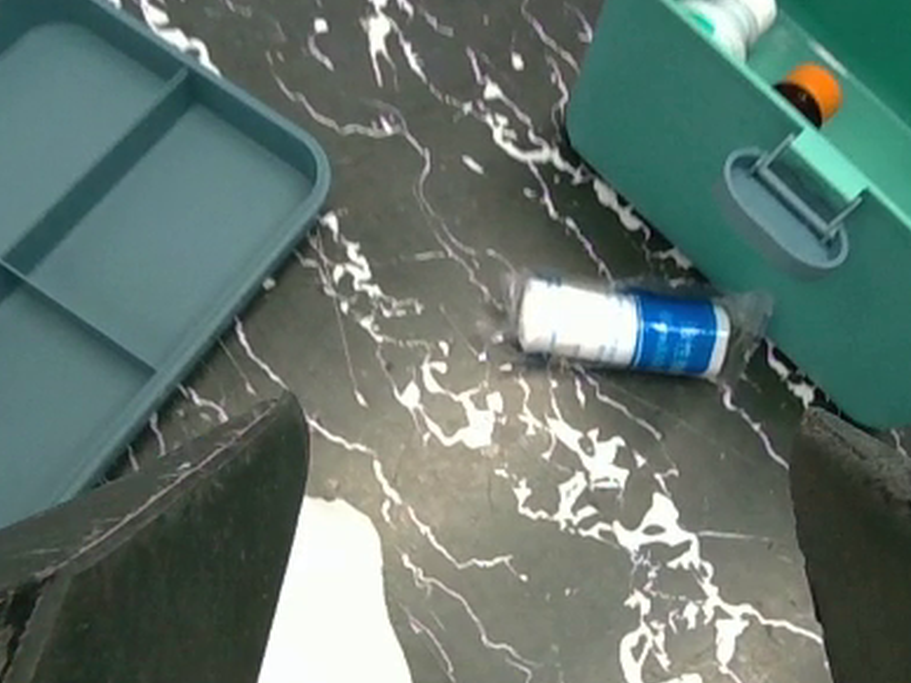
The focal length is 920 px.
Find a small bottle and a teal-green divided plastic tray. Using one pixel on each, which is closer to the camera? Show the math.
Small bottle: at (808, 88), depth ~ 40.8 cm
Teal-green divided plastic tray: at (57, 205), depth ~ 34.3 cm
Comparison: 34.3 < 40.8
Answer: teal-green divided plastic tray
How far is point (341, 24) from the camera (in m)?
0.416
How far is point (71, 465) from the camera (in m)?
0.331
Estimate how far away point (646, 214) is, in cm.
40.6
